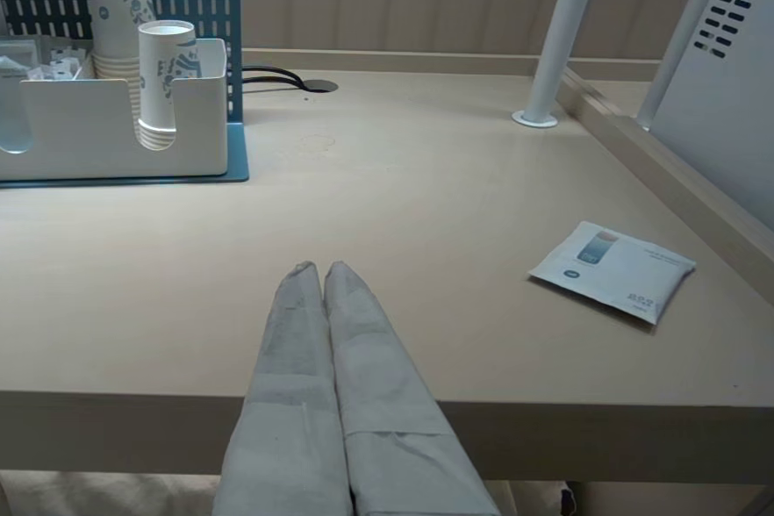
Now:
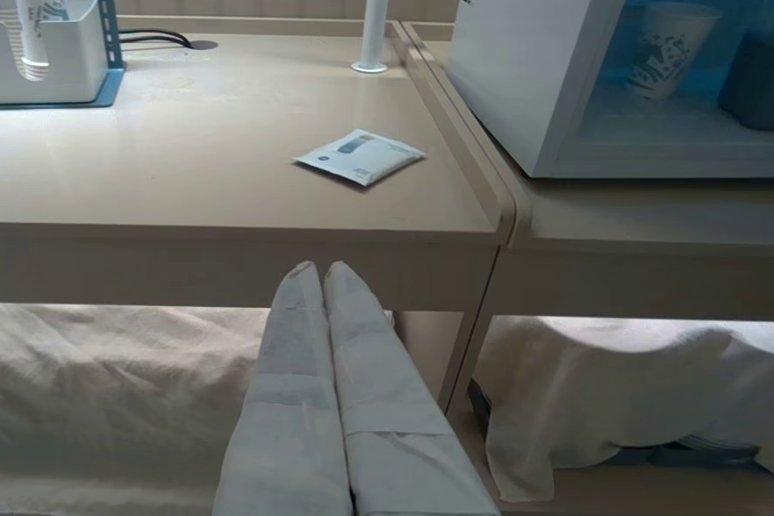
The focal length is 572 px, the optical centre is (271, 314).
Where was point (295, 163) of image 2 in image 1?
[531, 280]
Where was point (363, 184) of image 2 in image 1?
[650, 322]
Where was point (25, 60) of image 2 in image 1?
[143, 124]
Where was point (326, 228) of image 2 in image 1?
[638, 404]
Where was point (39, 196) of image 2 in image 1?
[210, 342]
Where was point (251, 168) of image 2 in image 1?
[478, 288]
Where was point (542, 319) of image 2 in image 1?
hidden
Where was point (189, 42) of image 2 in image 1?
[303, 82]
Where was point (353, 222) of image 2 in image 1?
[667, 391]
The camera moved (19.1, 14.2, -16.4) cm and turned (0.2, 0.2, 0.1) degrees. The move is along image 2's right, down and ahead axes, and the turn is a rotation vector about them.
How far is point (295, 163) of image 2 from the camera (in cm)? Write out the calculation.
Match in image 1: (531, 280)
Lens distortion: small
Corrected for the turn = (531, 280) rotated by (-0.2, -0.2, -0.1) degrees = (528, 282)
Parallax in x = 528 − 295 = 233 px
Pixels from centre = 528 − 271 = 257 px
Depth = (focal length × move right − pixels from centre × move ahead) / parallax = (572 × 19.1 − 257 × (-16.4)) / 233 = (10925.2 − (-4214.8)) / 233 = 15140 / 233 = 65.0 cm
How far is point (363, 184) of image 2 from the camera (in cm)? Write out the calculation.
Match in image 1: (650, 322)
Lens distortion: small
Corrected for the turn = (650, 322) rotated by (-0.2, -0.2, -0.1) degrees = (647, 323)
Parallax in x = 647 − 363 = 284 px
Pixels from centre = 647 − 271 = 376 px
Depth = (focal length × move right − pixels from centre × move ahead) / parallax = (572 × 19.1 − 376 × (-16.4)) / 284 = (10925.2 − (-6166.4)) / 284 = 17091.6 / 284 = 60.2 cm
